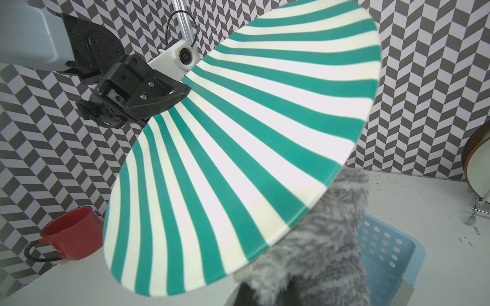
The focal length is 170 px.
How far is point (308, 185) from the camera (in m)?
0.07
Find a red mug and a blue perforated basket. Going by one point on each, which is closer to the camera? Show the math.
Red mug: pixel (71, 232), depth: about 38.1 cm
Blue perforated basket: pixel (384, 249), depth: about 26.3 cm
Comparison: 26.3 < 38.1
Closer: blue perforated basket
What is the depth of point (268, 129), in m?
0.10
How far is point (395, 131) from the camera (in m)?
0.45
